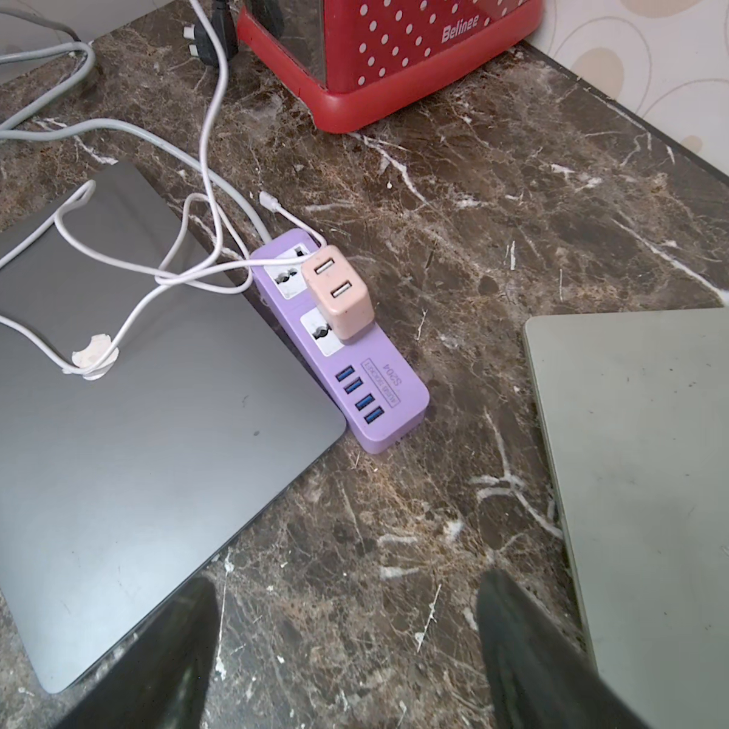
Quick one: lateral offset from the jaws to the grey laptop @ <94, 455>, in cm? Number only. Use signs: + is right. -> -16.4
How deep is the grey laptop @ <94, 455> relative to the fingertips, in the gripper's pointing direction, in cm? Number only. -> 14.5
